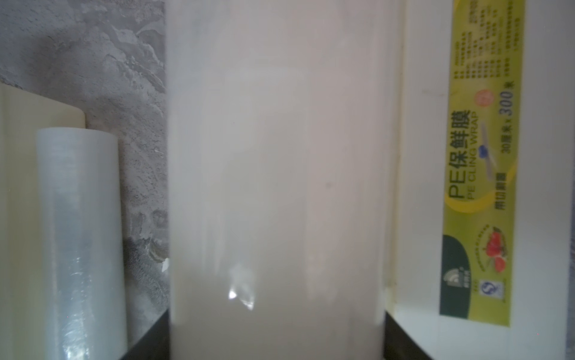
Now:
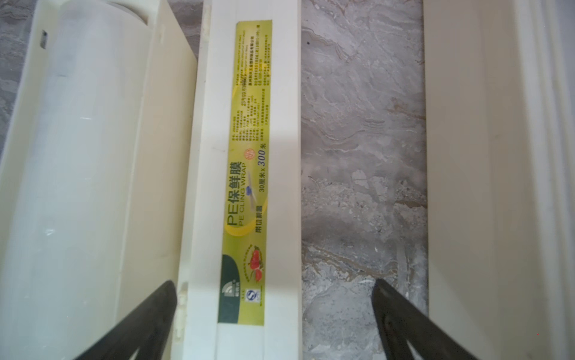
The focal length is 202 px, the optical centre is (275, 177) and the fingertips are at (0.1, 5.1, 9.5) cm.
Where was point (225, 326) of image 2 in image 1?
[449, 319]
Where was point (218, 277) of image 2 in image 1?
[438, 261]
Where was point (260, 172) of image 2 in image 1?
[504, 125]
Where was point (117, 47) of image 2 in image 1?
out of view
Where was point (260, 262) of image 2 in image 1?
[502, 248]
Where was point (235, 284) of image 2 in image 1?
[464, 273]
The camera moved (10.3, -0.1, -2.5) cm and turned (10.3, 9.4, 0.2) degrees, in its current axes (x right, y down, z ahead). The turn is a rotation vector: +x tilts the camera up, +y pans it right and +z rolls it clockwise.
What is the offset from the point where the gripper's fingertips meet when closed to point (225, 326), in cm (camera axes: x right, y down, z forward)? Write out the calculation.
Same point in image 1: (449, 319)
Lens distortion: small
Without the rotation = (449, 319) rotated by (-10.3, -9.4, -0.2) degrees = (419, 357)
Disparity in x = 419 − 225 = 194 px
Pixels from centre = 419 − 275 = 144 px
Depth = (focal length × move right − pixels from centre × move ahead) / disparity = (202 × 10.3 − 144 × (-2.5)) / 194 = (2080.6 − (-360)) / 194 = 2440.6 / 194 = 12.6 cm
Right of the camera ≈ -3.2 cm
Down from the camera ≈ 8.7 cm
From the fingertips = (right, down, depth) − fingertips = (-3.2, 8.7, 12.6) − (0.1, 5.1, 9.5) = (-3.3, 3.6, 3.1) cm
If I closed now, would that point be between the fingertips? no
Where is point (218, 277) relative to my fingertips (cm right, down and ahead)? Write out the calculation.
Same point in image 1: (438, 261)
Lens distortion: small
Without the rotation = (438, 261) rotated by (-10.3, -9.4, -0.2) degrees = (401, 294)
Disparity in x = 401 − 218 = 183 px
Pixels from centre = 401 − 275 = 126 px
Depth = (focal length × move right − pixels from centre × move ahead) / disparity = (202 × 10.3 − 126 × (-2.5)) / 183 = (2080.6 − (-315)) / 183 = 2395.6 / 183 = 13.1 cm
Right of the camera ≈ -3.7 cm
Down from the camera ≈ 6.1 cm
From the fingertips = (right, down, depth) − fingertips = (-3.7, 6.1, 13.1) − (0.1, 5.1, 9.5) = (-3.8, 1.0, 3.6) cm
If I closed now, would that point be between the fingertips? no
